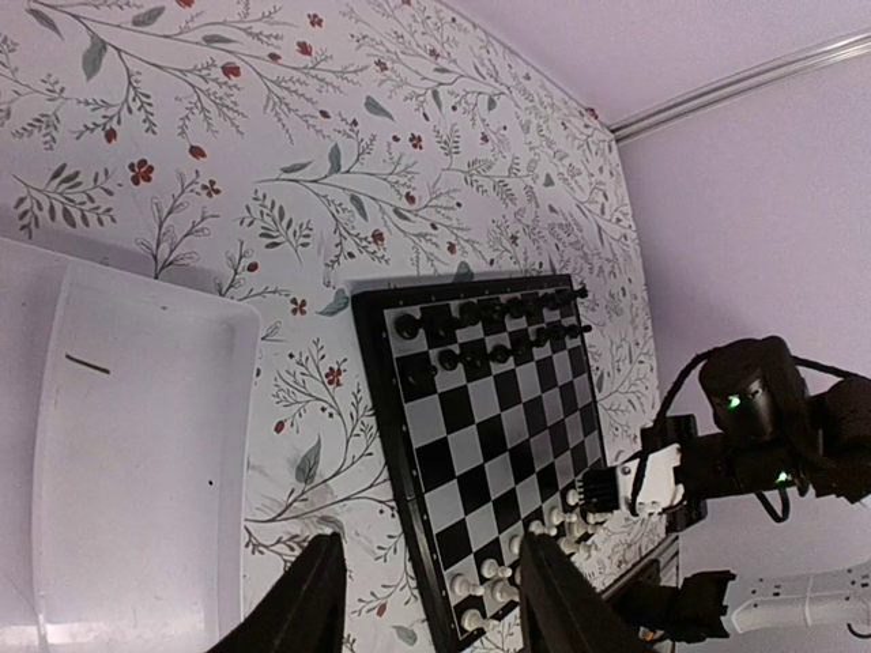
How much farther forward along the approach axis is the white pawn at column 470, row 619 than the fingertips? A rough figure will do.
Roughly 11 centimetres ahead of the tips.
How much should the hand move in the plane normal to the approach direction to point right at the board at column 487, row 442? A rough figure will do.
To line the gripper up with the board at column 487, row 442 in its own frame, it should move 4 centimetres to the right and 15 centimetres down.
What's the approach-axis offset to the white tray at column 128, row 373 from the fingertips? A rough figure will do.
11 centimetres or so.
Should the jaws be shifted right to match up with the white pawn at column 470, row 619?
yes
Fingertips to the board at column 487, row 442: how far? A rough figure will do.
That's about 27 centimetres.
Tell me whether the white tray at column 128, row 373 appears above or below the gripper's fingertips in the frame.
The white tray at column 128, row 373 appears above the gripper's fingertips in the frame.
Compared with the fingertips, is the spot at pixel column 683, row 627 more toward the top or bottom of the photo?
The spot at pixel column 683, row 627 is closer to the bottom edge than the fingertips.
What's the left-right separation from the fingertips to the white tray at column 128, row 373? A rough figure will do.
For the white tray at column 128, row 373: 16 centimetres to the left.
